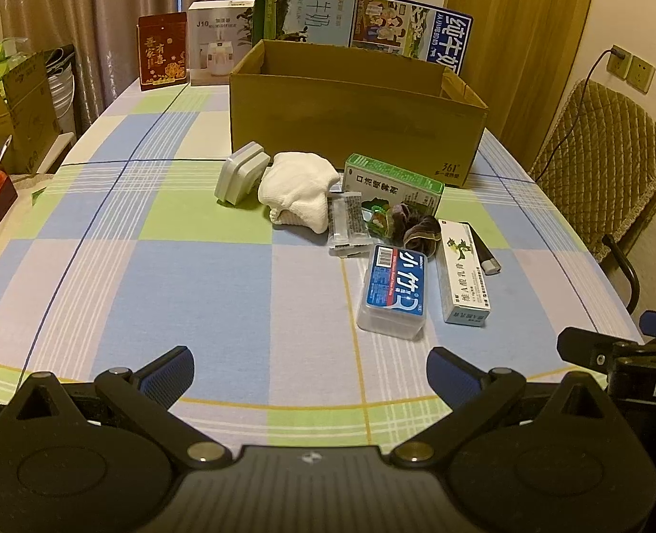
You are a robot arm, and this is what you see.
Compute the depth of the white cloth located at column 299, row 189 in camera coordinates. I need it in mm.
around 356 millimetres
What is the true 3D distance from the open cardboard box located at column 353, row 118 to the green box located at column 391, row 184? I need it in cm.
around 10.6 centimetres
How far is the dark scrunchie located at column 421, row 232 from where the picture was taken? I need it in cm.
around 34.9 centimetres
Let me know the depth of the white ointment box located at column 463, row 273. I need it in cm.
around 32.9 centimetres
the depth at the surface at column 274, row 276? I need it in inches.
around 13.2 inches
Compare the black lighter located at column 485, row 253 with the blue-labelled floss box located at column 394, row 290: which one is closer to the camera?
the blue-labelled floss box
